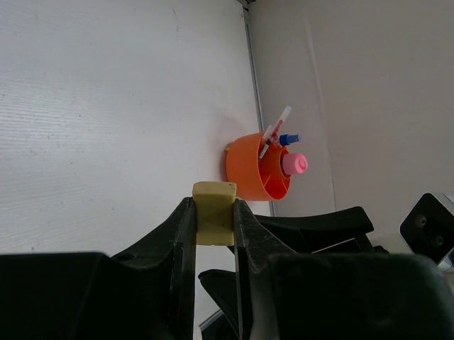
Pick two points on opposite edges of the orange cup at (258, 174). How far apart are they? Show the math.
Real size ≈ 13.8 cm
Edges: (258, 132), (258, 200)
Size in pixels = 200 - 132 = 68 px
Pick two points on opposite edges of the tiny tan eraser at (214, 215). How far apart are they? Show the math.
Real size ≈ 3.2 cm
Edges: (214, 182), (214, 244)
Size in pixels = 244 - 182 = 62 px
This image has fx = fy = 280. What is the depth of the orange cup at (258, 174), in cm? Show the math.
Distance = focal length * real size / size in pixels = 280 * 13.8 / 68 = 56.8 cm
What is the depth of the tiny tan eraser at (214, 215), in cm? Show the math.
Distance = focal length * real size / size in pixels = 280 * 3.2 / 62 = 14.5 cm
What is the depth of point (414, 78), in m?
0.603
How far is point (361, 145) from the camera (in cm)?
68.2
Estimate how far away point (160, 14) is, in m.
0.487
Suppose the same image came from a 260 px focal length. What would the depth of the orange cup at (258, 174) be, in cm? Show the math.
Distance = focal length * real size / size in pixels = 260 * 13.8 / 68 = 52.8 cm
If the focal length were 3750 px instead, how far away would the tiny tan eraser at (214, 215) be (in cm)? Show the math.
Distance = focal length * real size / size in pixels = 3750 * 3.2 / 62 = 193.5 cm
